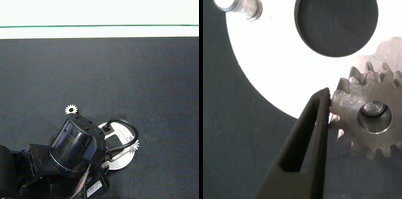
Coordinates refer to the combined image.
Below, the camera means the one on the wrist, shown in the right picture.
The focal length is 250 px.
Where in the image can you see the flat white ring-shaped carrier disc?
(271, 51)

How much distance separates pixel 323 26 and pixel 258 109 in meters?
0.071

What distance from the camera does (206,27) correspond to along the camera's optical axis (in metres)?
0.180

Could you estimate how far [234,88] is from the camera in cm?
18.1

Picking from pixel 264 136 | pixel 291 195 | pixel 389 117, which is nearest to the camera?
pixel 291 195

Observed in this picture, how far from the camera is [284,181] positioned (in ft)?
0.246

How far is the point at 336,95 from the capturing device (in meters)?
0.109

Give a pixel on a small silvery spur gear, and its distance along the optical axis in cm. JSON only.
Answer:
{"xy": [375, 113], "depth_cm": 11.8}

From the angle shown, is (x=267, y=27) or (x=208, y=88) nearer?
(x=267, y=27)

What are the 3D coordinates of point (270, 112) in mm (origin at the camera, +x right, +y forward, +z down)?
(-20, 177, 9)

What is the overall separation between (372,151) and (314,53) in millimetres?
74

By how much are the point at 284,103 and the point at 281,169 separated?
0.295ft

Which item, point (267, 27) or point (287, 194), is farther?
point (267, 27)

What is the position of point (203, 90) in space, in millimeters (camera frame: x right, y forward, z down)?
(-66, 188, -6)

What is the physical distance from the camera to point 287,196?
71mm

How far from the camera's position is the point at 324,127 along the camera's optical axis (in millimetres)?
95

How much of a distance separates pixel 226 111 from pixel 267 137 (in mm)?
33

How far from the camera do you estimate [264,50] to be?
16.5cm

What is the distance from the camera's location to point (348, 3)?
151mm
